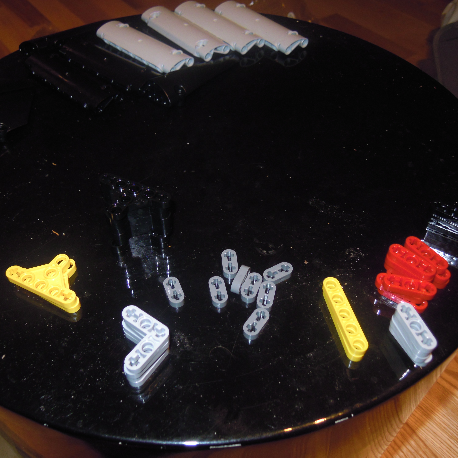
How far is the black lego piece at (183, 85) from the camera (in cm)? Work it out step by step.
Endpoints: (143, 93), (238, 60)
Real size ≈ 7.4 cm
Size in pixels = √((238 - 143)² + (93 - 60)²) = 101 px
Focal length ≈ 490 px
Distance = focal length · real size / size in pixels = 490 · 7.4 / 101 = 35.9 cm
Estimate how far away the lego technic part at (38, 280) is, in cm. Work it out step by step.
Endpoints: (8, 268), (80, 307)
Real size ≈ 4.1 cm
Size in pixels = √((80 - 8)² + (307 - 268)²) = 82 px
Distance = focal length · real size / size in pixels = 490 · 4.1 / 82 = 24.5 cm
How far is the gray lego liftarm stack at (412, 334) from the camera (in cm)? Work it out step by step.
Endpoints: (395, 311), (431, 358)
Real size ≈ 2.6 cm
Size in pixels = √((431 - 395)² + (358 - 311)²) = 59 px
Distance = focal length · real size / size in pixels = 490 · 2.6 / 59 = 21.6 cm
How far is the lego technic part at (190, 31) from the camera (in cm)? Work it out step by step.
Endpoints: (148, 9), (225, 54)
Real size ≈ 7.4 cm
Size in pixels = √((225 - 148)² + (54 - 9)²) = 89 px
Distance = focal length · real size / size in pixels = 490 · 7.4 / 89 = 40.7 cm
